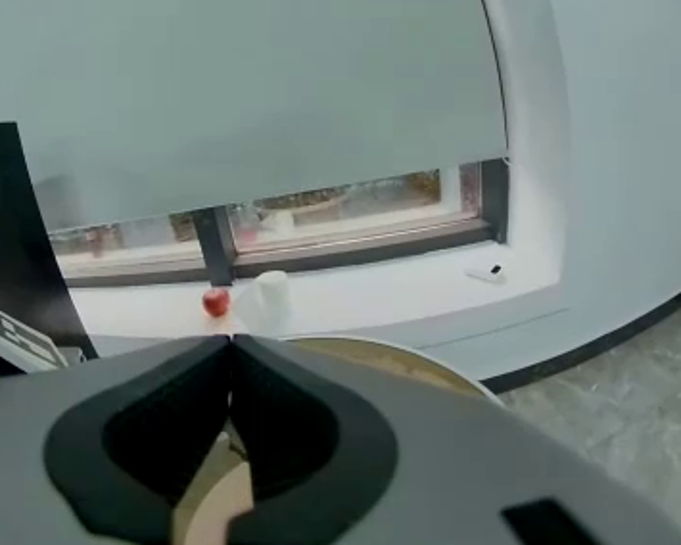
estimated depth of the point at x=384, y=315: 73.0 centimetres
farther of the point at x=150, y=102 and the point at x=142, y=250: The point at x=142, y=250
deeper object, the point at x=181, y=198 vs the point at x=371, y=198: The point at x=371, y=198
